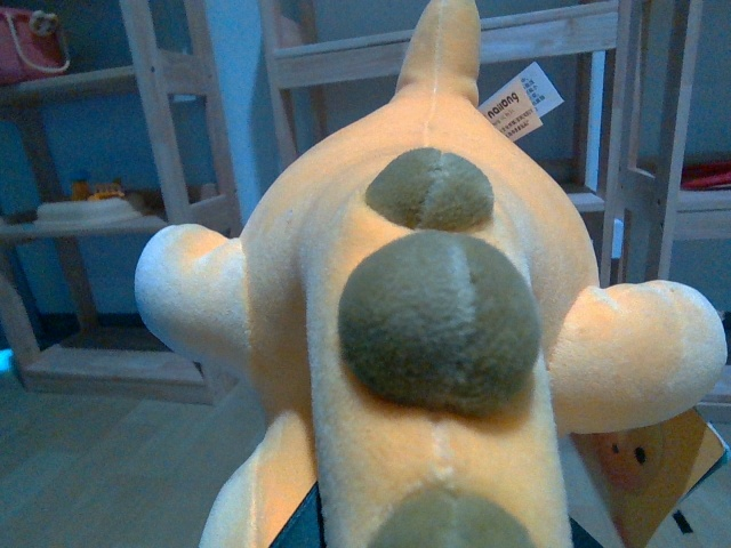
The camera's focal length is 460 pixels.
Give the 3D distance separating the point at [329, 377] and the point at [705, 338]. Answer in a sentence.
distance from the point at [329, 377] to the point at [705, 338] is roughly 11.1 cm
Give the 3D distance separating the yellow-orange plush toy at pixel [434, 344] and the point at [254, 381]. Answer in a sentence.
distance from the yellow-orange plush toy at pixel [434, 344] to the point at [254, 381] is roughly 8.7 cm
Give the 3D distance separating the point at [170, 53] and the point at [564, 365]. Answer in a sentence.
distance from the point at [170, 53] to the point at [564, 365] is roughly 107.7 cm
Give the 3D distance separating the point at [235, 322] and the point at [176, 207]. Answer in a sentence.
distance from the point at [235, 322] to the point at [176, 207] is roughly 92.5 cm
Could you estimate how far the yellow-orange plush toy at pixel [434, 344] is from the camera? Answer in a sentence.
The camera is separated from the yellow-orange plush toy at pixel [434, 344] by 5.3 cm.
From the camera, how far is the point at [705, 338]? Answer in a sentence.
The camera sees the point at [705, 338] at a depth of 12.0 cm.
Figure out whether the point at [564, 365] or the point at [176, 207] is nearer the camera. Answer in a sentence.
Measured from the camera, the closer of the point at [176, 207] and the point at [564, 365] is the point at [564, 365].
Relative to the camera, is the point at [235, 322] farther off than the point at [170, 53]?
no
